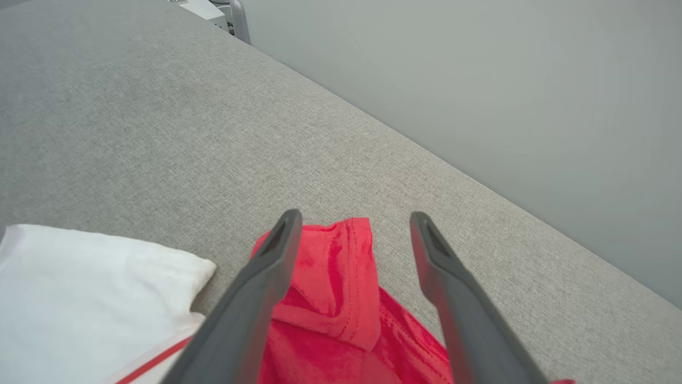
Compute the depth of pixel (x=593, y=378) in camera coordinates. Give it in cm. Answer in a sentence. Pixel (x=593, y=378) appears at a camera distance of 16.0 centimeters.
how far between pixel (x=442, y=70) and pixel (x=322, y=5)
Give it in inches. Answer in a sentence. The actual distance between pixel (x=442, y=70) and pixel (x=322, y=5) is close to 9.4 inches.
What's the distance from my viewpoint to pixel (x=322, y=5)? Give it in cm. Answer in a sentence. The z-distance from the camera to pixel (x=322, y=5) is 47.0 centimeters.
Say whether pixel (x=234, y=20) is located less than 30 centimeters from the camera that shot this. No
